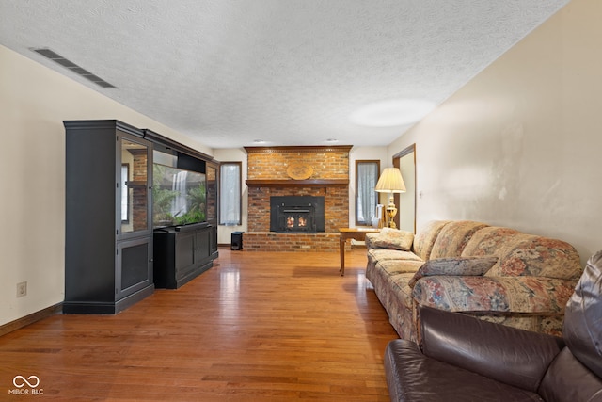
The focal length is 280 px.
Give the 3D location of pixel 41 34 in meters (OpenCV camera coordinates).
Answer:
(-2.02, -1.30, 2.16)

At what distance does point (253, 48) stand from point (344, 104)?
5.39 ft

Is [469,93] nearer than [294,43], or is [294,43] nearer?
[294,43]

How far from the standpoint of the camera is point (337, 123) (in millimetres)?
4637

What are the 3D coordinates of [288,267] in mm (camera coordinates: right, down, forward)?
(-214, 1125, 4680)

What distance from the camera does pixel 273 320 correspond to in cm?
261

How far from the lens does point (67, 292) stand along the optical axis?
9.22 ft

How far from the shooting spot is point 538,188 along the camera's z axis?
2.08m

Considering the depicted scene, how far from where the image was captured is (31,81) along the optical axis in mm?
2576

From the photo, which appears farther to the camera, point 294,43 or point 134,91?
point 134,91

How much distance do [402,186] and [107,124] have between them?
381 centimetres

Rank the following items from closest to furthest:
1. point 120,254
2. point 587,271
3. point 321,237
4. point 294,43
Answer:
1. point 587,271
2. point 294,43
3. point 120,254
4. point 321,237

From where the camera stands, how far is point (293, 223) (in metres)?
6.50

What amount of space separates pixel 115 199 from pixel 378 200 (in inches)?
207

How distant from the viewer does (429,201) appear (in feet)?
13.6

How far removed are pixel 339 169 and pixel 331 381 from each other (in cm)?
521

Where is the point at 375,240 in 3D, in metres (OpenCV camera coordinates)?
(0.99, 0.52, 3.68)

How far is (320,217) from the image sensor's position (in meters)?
6.56

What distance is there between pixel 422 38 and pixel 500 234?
166cm

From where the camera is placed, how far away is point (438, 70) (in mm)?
2740

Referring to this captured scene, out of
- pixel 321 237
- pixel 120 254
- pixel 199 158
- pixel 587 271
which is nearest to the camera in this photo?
pixel 587 271

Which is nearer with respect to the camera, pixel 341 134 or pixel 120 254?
pixel 120 254

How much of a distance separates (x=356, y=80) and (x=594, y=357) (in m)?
2.76
